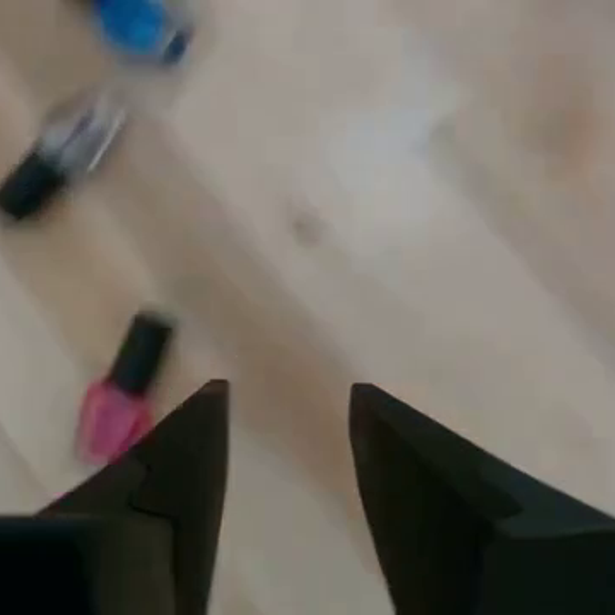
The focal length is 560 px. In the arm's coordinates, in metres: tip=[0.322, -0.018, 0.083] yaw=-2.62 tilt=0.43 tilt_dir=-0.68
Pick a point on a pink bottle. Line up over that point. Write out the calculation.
Pink bottle: pixel (118, 392)
Going straight down, the gripper lands at: (308, 368)
Offset right in the image ≈ -0.069 m
Offset up in the image ≈ -0.009 m
Image right, in the arm's axes = (cos(yaw), sin(yaw)) = (cos(-2.62), sin(-2.62)) = (-0.867, -0.498)
Image up, in the arm's axes = (-sin(yaw), cos(yaw)) = (0.498, -0.867)
Move = offset right · image right + offset up · image up = -0.069 · (-0.867, -0.498) + (-0.009) · (0.498, -0.867) = (0.055, 0.042) m
Goal = tip + move = (0.322, -0.018) + (0.055, 0.042) = (0.377, 0.024) m
Length of the move = √(0.055² + 0.042²) = 0.069 m
Lined up before moving (within 0.02 m)? 0.069 ≥ 0.02, so no
